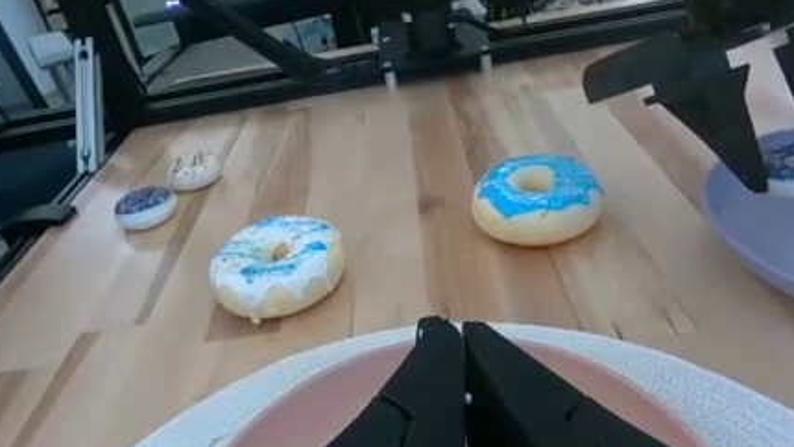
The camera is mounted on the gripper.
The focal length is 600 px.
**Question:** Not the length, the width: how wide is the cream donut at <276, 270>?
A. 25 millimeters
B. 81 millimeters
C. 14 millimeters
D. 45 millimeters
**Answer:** B

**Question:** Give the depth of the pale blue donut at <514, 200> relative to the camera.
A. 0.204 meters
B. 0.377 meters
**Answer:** B

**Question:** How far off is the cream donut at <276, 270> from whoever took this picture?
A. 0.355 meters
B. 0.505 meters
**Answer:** A

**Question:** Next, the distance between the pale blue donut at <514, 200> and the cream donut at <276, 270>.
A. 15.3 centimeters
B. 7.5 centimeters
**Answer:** A

